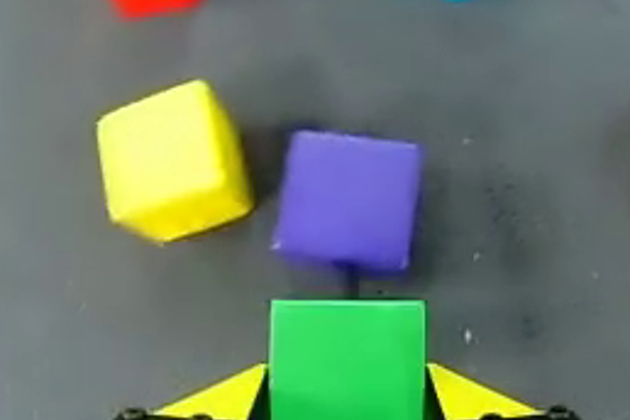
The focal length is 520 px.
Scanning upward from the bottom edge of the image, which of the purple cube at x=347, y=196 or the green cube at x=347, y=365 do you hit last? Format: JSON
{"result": "the purple cube"}
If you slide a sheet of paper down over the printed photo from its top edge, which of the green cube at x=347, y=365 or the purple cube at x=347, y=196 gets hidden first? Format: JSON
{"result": "the purple cube"}
